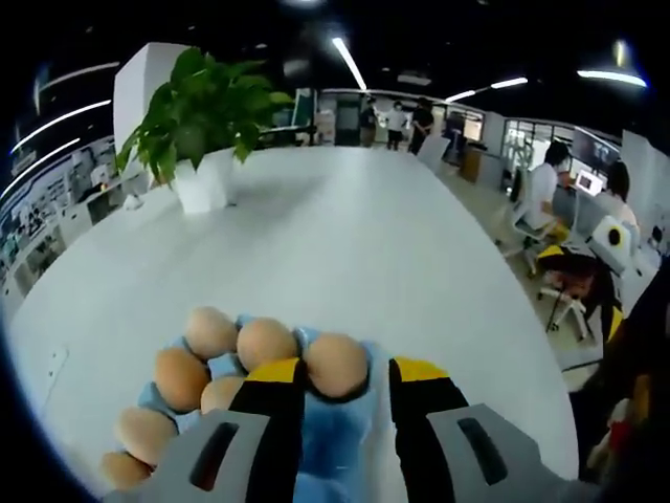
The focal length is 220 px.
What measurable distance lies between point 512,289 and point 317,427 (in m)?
0.28

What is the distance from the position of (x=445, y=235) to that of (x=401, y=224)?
3.14 inches

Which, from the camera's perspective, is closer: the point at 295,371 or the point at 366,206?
the point at 295,371

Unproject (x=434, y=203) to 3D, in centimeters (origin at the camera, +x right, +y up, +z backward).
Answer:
(21.9, 12.4, -48.3)

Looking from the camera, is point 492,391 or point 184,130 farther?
point 184,130

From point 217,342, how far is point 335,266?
0.559ft

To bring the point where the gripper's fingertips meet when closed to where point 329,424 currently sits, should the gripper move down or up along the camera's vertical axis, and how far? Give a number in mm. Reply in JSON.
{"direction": "down", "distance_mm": 42}

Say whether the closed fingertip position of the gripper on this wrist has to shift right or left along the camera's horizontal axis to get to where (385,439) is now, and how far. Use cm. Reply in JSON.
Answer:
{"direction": "right", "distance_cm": 3.2}

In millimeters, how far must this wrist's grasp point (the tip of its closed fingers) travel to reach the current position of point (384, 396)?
63

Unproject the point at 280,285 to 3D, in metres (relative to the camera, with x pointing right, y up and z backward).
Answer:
(-0.069, -0.032, -0.238)

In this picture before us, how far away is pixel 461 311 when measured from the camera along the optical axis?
0.21 meters

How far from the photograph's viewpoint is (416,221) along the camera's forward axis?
38.9cm

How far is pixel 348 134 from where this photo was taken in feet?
18.07

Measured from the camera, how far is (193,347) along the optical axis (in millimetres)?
113

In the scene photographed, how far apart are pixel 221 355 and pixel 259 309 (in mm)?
84

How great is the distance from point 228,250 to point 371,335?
0.757ft

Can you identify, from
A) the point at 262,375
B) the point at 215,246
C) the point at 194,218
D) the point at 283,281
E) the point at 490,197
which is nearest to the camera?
the point at 262,375

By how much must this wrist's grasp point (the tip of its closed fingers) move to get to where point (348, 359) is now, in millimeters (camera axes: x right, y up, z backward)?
(6, -9, 7)

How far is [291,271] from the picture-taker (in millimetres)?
258

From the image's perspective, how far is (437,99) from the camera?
4.71m

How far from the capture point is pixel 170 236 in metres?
0.33

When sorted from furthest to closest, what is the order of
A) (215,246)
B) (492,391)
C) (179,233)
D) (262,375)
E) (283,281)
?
(179,233) > (215,246) > (283,281) > (492,391) > (262,375)

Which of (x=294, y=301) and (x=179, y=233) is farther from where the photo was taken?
(x=179, y=233)

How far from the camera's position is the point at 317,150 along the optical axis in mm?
1222

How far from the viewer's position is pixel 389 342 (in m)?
0.18

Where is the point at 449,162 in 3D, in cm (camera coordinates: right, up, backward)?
(303.3, 263.4, -536.0)

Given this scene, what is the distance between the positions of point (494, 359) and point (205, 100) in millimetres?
534
